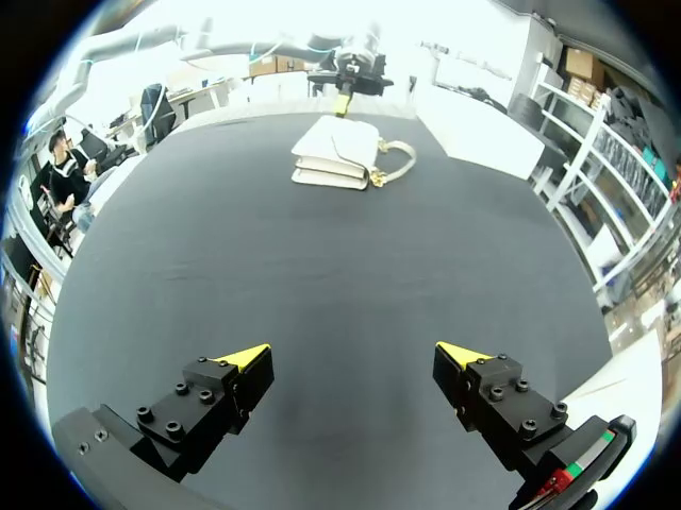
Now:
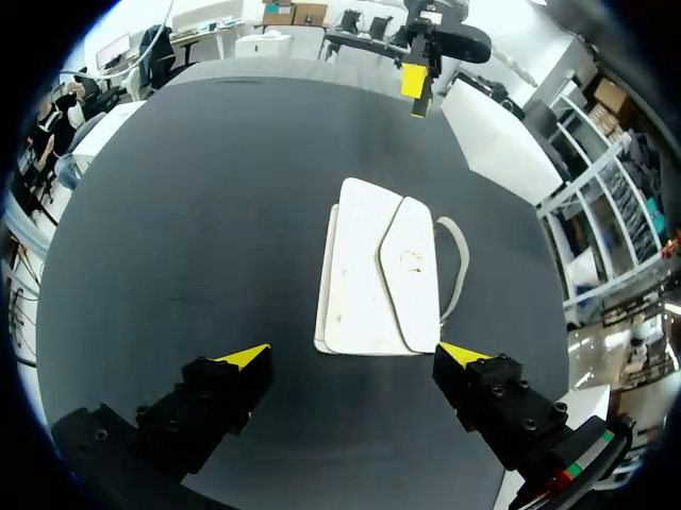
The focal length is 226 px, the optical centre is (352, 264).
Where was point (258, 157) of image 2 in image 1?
[250, 174]
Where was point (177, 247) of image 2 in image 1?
[180, 243]
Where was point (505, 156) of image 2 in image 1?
[481, 136]
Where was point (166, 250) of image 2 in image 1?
[171, 246]
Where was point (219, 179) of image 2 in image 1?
[218, 192]
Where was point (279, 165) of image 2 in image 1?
[267, 176]
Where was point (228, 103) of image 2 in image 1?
[225, 140]
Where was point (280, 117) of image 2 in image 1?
[269, 144]
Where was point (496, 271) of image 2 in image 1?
[493, 237]
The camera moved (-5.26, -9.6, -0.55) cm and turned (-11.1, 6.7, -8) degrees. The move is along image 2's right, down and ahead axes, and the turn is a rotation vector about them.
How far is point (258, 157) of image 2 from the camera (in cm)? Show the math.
In image 1: (250, 174)
Lens distortion: too large to triangulate
Estimated depth: about 32.0 cm
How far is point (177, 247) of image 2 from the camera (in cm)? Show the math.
In image 1: (180, 243)
Lens distortion: too large to triangulate
Estimated depth: about 23.0 cm
